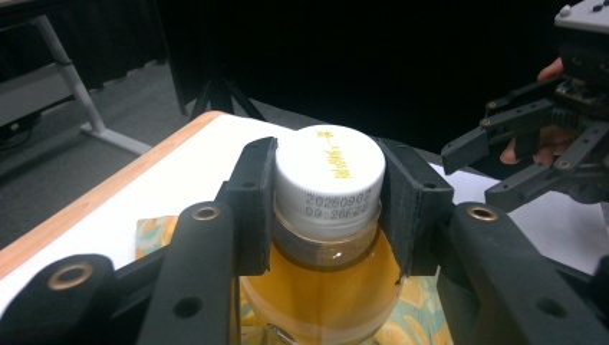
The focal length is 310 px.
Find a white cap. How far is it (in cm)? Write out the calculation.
Location: (328, 157)
Opposite edges: (276, 182), (381, 182)
Span in the image = 381 - 276 = 105 px
Real span: about 3.1 cm
Distance from the camera = focal length * real span / span in the image = 310 * 3.1 / 105 = 9.2 cm
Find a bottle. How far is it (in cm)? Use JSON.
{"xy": [323, 296], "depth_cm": 9.8}
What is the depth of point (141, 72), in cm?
226.0
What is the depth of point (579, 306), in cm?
4.9
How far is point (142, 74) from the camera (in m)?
2.23
